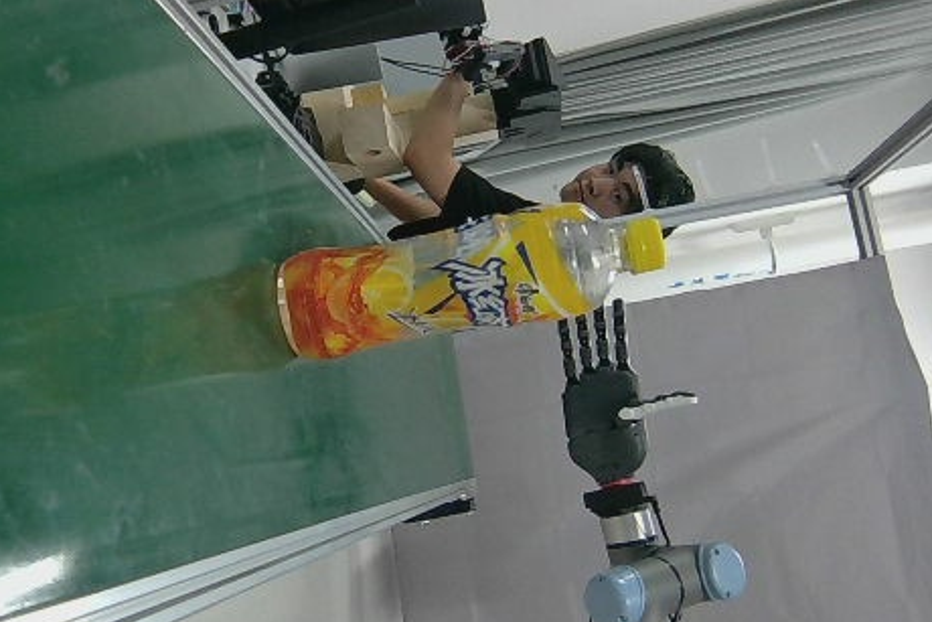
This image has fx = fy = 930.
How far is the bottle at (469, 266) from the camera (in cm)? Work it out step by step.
Physical size: about 6.0 cm
Edge pixels: (463, 226), (480, 324)
Size in the image = sqrt((480 - 463)^2 + (324 - 226)^2) = 99 px
Depth = focal length * physical size / size in the image = 930 * 6.0 / 99 = 56.4 cm
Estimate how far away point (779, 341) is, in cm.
168.4
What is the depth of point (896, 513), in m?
1.585
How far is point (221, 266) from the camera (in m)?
0.469
